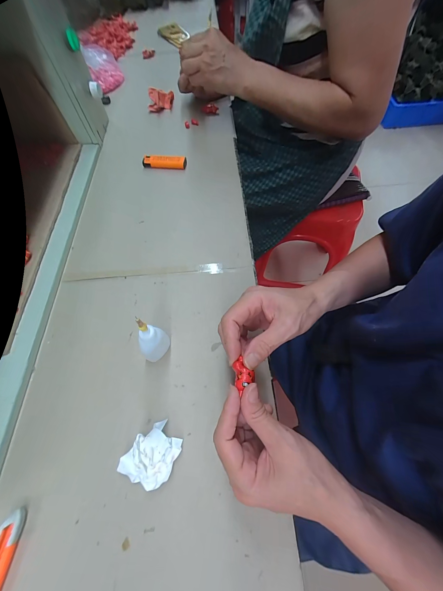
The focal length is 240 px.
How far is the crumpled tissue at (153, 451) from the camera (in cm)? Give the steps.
Edge pixels: (166, 420), (125, 475)
Physical size ≈ 7.0 cm
Size in the image = √((166 - 125)² + (475 - 420)²) = 69 px
Depth = focal length × physical size / size in the image = 240 × 7.0 / 69 = 24.3 cm
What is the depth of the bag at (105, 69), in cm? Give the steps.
Edge pixels: (88, 44), (112, 92)
Physical size ≈ 12.9 cm
Size in the image = √((112 - 88)² + (92 - 44)²) = 54 px
Depth = focal length × physical size / size in the image = 240 × 12.9 / 54 = 57.3 cm
